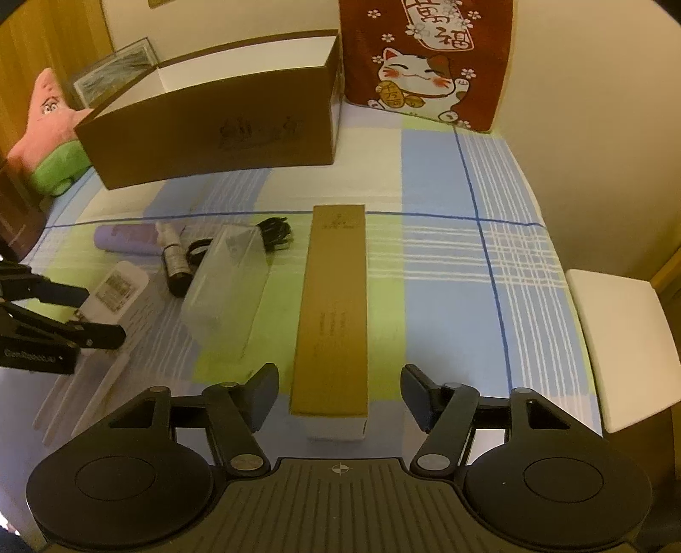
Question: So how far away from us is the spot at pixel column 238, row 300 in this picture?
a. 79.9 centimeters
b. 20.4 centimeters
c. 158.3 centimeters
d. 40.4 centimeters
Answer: b. 20.4 centimeters

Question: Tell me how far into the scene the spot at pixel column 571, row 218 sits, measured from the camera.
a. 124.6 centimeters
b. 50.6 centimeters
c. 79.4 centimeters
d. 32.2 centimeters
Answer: c. 79.4 centimeters

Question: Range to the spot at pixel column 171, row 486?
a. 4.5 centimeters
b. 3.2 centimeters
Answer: a. 4.5 centimeters

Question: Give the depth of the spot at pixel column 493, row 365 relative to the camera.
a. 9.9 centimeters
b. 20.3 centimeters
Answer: b. 20.3 centimeters

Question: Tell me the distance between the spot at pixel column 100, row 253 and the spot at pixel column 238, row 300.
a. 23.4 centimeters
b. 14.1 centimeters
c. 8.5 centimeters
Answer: a. 23.4 centimeters

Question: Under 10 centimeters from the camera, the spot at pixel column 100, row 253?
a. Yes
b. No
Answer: b. No

